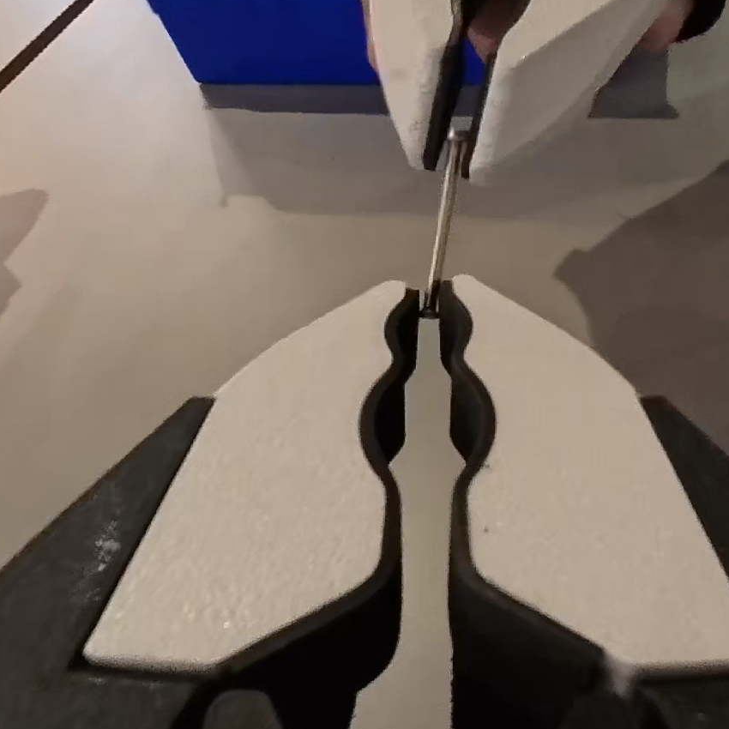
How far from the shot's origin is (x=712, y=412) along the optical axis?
0.249 m

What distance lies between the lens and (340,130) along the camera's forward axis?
1.335 ft

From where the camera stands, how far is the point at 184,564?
0.246ft

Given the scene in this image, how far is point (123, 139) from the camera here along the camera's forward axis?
44.7 centimetres

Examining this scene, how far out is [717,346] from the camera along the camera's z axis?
265 millimetres

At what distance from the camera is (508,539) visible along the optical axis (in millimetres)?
74

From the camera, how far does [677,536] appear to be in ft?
0.239

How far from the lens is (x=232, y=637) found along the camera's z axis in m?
0.067
